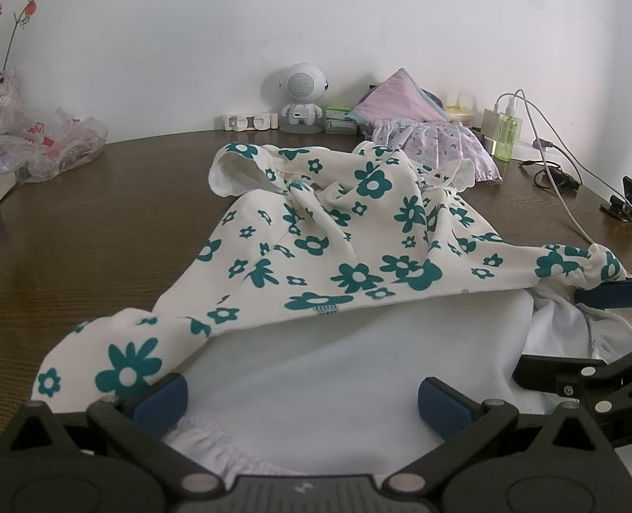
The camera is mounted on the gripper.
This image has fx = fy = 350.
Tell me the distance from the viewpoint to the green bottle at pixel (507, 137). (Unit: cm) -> 59.9
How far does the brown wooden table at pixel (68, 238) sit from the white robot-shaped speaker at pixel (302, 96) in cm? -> 47.2
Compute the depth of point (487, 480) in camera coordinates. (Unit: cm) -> 5.0
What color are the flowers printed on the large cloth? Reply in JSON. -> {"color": "teal"}
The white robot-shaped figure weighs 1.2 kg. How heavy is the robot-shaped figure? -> 1.2 kg
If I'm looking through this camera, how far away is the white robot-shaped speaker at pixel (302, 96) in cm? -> 60.5
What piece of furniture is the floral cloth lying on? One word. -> Table
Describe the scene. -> A white garment with a floral print is spread over a dark brown table, with black gripper parts in the foreground. Along the white wall at the back are a small robot-shaped figure, a pile of folded fabric, a bottle and some cables. A clear plastic bag sits at the left.
